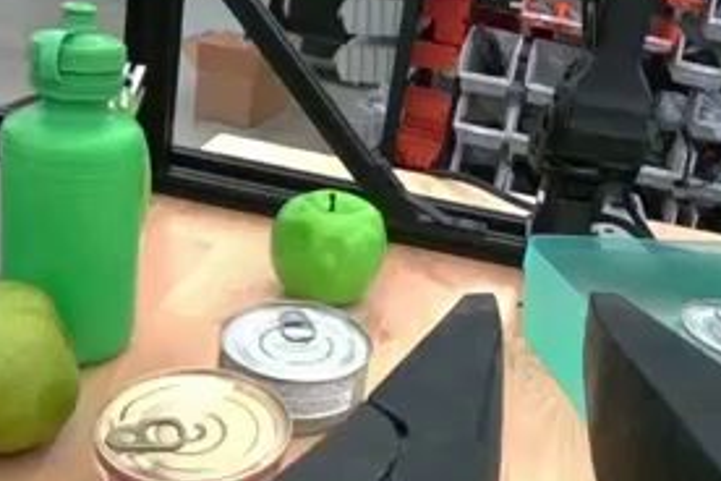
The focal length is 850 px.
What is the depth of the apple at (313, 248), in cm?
56.4
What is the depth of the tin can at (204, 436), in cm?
36.1
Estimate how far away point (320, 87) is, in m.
0.679
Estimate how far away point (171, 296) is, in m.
0.562
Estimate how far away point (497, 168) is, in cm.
239.5
